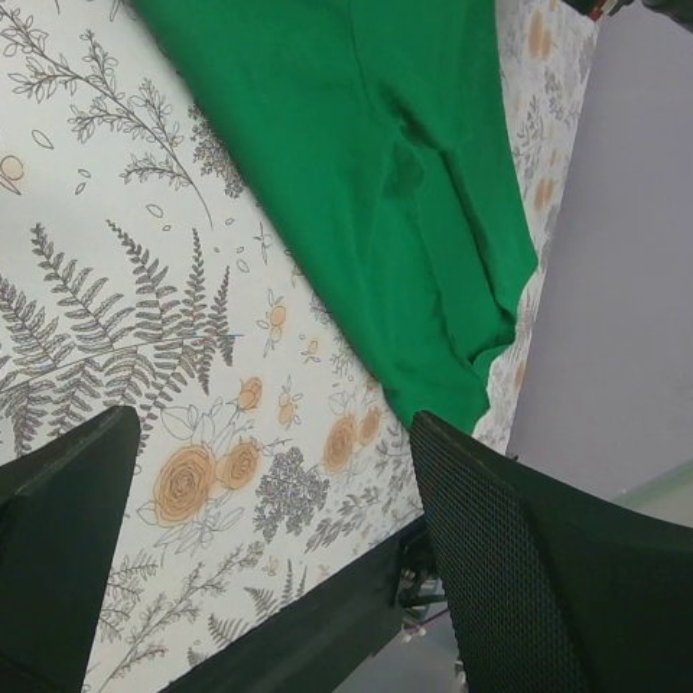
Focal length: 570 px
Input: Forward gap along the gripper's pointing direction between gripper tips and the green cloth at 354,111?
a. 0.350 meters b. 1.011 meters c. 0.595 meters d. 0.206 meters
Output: d
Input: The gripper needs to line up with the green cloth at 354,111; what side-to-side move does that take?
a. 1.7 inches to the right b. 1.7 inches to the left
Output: a
